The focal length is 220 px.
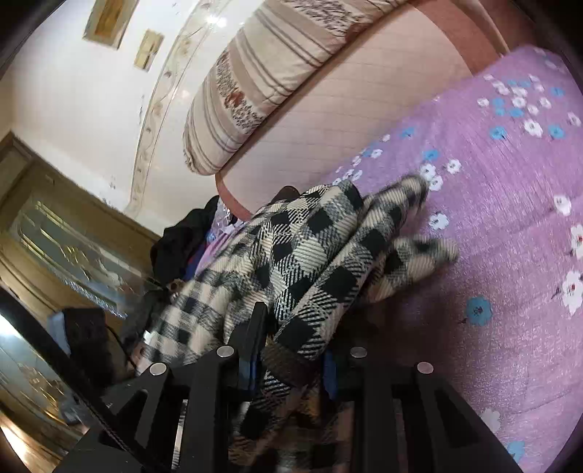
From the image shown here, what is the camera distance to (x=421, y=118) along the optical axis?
0.254 metres

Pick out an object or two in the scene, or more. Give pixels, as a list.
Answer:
- cover (510, 218)
- wooden cabinet (54, 237)

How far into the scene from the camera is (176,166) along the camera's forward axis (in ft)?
2.948

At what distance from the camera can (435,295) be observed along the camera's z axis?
147mm

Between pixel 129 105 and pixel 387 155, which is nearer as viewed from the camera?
pixel 387 155

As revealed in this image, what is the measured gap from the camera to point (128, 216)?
1.169 metres

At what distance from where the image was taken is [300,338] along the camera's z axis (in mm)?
83

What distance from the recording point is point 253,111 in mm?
380

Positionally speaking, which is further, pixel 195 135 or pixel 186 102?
pixel 186 102

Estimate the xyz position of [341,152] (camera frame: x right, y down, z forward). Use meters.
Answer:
(0.104, -0.191, 0.401)

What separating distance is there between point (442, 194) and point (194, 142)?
1.869 ft

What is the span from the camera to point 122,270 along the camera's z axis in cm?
106.7

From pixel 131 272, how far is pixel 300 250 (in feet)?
4.517

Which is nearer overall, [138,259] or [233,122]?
[233,122]

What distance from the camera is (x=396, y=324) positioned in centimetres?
16.3

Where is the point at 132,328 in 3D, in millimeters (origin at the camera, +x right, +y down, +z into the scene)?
(-528, 261, 591)

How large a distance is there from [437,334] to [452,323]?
1.4 cm

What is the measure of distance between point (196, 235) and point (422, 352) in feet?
2.903
